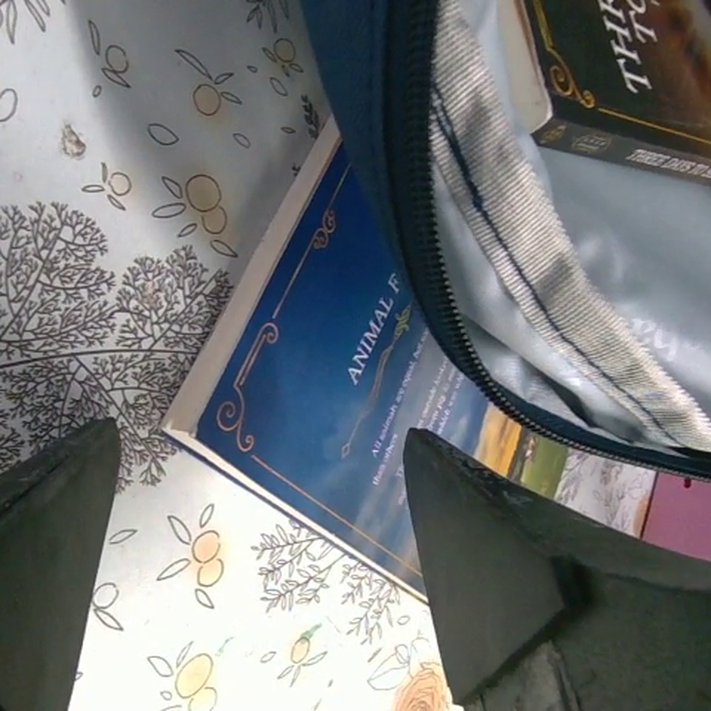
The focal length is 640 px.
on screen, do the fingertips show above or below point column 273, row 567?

Above.

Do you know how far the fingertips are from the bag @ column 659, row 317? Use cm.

9.5 cm.

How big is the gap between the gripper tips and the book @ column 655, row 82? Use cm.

15.3 cm.

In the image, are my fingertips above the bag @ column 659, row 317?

No.

